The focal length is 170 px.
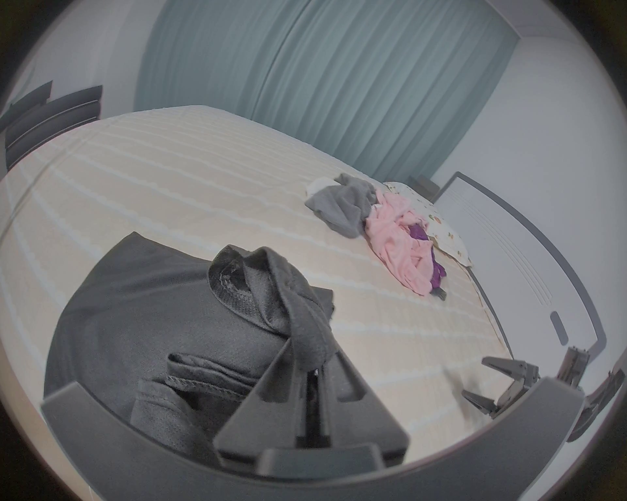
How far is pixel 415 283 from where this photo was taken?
0.356 metres

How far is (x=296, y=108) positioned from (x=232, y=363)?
1.589 m

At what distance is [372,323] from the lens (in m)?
0.241

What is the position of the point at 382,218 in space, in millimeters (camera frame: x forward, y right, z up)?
(397, 172, 81)

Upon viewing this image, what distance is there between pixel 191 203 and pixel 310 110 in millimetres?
1373

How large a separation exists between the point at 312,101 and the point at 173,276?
152.1 cm

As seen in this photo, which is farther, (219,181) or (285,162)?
(285,162)

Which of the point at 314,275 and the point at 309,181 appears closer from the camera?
the point at 314,275

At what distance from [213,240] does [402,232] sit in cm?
40.7

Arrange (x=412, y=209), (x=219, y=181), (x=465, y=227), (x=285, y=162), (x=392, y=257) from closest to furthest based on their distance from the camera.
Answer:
(x=219, y=181) → (x=392, y=257) → (x=412, y=209) → (x=285, y=162) → (x=465, y=227)

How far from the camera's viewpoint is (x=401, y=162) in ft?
4.360

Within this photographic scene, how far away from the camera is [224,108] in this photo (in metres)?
1.099

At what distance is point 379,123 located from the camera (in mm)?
1122

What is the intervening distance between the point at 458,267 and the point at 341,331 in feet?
2.830

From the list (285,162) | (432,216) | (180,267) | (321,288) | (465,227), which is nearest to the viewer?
(180,267)

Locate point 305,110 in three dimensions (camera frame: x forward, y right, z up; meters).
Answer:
(1.115, -0.057, 1.129)

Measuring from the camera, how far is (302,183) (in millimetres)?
471

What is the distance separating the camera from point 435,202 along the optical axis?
1.159 m

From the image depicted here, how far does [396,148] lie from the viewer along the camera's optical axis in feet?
4.097

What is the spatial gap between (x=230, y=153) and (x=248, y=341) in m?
0.506

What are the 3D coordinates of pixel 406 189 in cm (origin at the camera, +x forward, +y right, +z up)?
(99.5, 61.4, 40.3)

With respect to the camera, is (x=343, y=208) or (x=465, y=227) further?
(x=465, y=227)

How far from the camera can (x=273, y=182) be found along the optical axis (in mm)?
405
